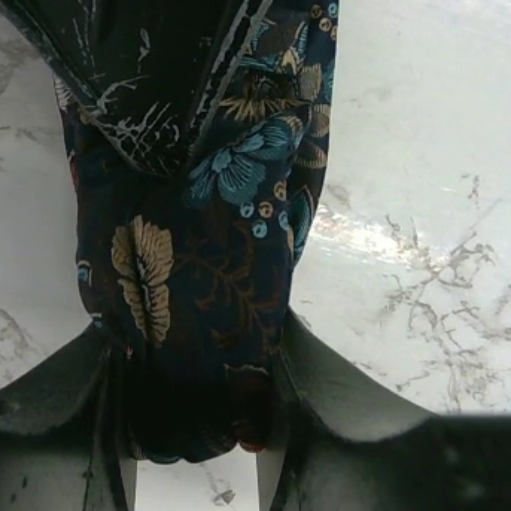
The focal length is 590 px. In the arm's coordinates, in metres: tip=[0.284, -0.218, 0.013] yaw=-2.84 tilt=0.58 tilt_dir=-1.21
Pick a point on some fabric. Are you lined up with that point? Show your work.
Fabric: pixel (186, 258)
Where the gripper would land: (200, 295)
Error right in the image ~ 0.000 m
Error up in the image ~ 0.025 m
Image right, in the arm's axes = (cos(yaw), sin(yaw)) = (cos(-2.84), sin(-2.84)) = (-0.955, -0.297)
Image up, in the arm's axes = (-sin(yaw), cos(yaw)) = (0.297, -0.955)
Move = error right * image right + error up * image up = 0.000 * (-0.955, -0.297) + 0.025 * (0.297, -0.955) = (0.007, -0.024) m
Goal = tip + move = (0.284, -0.218) + (0.007, -0.024) = (0.291, -0.242) m
Length of the move = sqrt(0.007**2 + (-0.024)**2) = 0.025 m
Lined up (within 0.02 m)? 0.025 >= 0.02, so no
